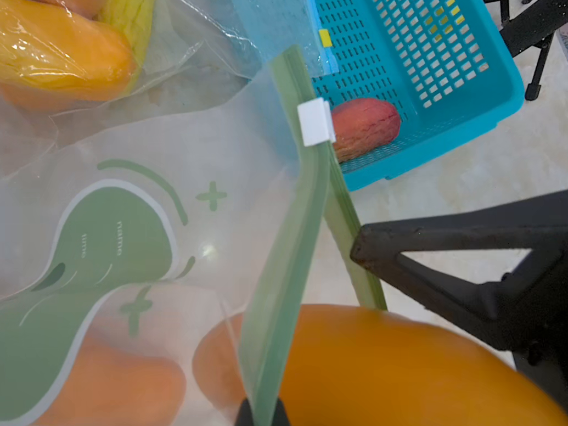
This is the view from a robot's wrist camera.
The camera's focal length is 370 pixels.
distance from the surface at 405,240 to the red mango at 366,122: 0.262 m
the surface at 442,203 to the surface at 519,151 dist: 0.164 m
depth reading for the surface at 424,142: 0.336 m
